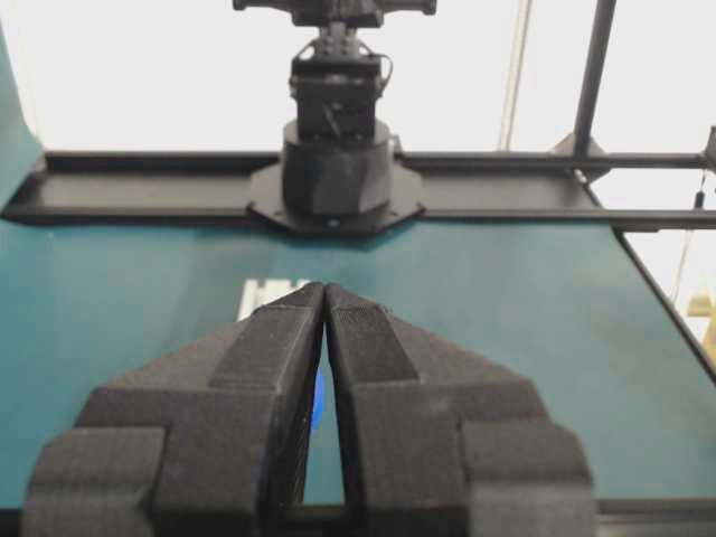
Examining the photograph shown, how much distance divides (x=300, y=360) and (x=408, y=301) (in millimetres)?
561

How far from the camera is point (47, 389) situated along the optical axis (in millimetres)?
568

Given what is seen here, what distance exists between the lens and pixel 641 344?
63.2 cm

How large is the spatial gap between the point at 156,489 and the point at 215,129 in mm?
1145

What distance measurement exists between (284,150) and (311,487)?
16.22 inches

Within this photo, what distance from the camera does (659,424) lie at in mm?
546

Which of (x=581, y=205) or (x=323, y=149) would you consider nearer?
(x=323, y=149)

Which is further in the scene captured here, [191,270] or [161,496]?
[191,270]

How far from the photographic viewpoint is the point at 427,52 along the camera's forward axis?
114.6 centimetres

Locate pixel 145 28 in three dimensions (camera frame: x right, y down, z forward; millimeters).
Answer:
(-304, -359, 1083)

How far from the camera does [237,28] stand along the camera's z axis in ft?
3.573

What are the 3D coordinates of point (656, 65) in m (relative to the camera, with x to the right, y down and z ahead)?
(0.533, -0.340, 1.215)

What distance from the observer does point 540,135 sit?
1.228m

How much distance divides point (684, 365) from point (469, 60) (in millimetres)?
694

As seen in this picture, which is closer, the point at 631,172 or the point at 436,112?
the point at 631,172

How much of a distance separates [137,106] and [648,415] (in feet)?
2.981

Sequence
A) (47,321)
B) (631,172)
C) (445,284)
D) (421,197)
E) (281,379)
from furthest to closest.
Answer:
(631,172) → (421,197) → (445,284) → (47,321) → (281,379)

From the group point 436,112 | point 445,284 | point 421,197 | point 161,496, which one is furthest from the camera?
point 436,112

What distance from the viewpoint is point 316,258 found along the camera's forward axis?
29.53 inches

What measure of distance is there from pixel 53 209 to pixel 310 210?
0.296 metres

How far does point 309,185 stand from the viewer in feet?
2.549

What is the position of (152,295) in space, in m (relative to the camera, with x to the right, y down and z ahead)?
(-0.185, 0.031, 0.686)

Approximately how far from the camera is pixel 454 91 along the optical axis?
3.883ft
